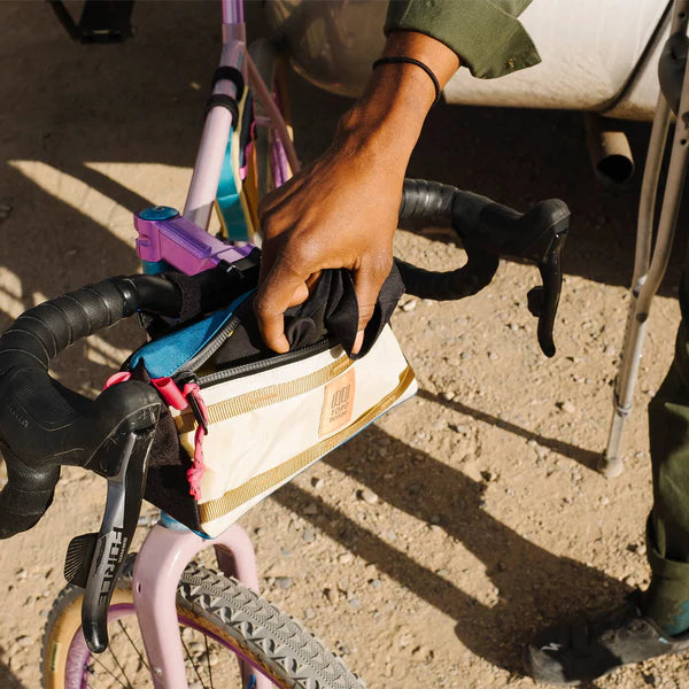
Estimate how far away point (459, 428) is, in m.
2.527
